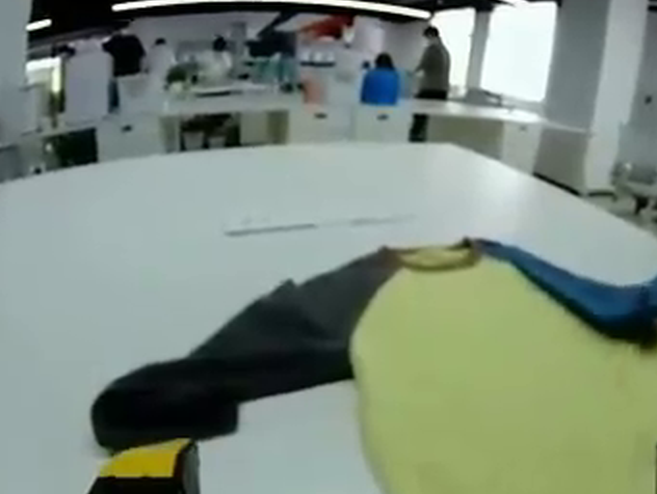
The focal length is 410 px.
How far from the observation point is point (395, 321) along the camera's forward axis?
0.360m

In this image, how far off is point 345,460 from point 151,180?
2.471 feet

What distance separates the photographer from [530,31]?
4.665m

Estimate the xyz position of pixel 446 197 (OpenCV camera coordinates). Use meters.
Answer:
(0.210, -0.091, 0.717)

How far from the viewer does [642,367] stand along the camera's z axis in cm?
27.5

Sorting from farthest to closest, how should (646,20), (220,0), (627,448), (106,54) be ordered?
(220,0), (646,20), (106,54), (627,448)

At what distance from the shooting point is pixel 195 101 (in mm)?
2745

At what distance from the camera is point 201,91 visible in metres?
4.832

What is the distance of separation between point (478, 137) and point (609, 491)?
3267mm

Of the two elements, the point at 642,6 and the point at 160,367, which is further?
the point at 642,6

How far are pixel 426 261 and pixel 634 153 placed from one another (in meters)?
5.012

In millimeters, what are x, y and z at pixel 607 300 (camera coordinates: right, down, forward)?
(291, 54, 355)

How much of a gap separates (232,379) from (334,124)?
2323mm

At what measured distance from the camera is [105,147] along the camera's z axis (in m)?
2.044

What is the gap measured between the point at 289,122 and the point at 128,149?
0.977 meters

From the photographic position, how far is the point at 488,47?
5.492 meters

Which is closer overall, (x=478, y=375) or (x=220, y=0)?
(x=478, y=375)

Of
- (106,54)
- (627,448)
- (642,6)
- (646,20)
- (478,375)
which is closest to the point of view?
(627,448)

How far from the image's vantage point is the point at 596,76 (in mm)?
3376

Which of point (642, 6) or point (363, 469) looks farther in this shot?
point (642, 6)

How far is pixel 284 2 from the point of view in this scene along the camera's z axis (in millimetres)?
6090

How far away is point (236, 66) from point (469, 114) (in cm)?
413.3

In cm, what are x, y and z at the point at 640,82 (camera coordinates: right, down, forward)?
(372.4, -220.5, 371.0)
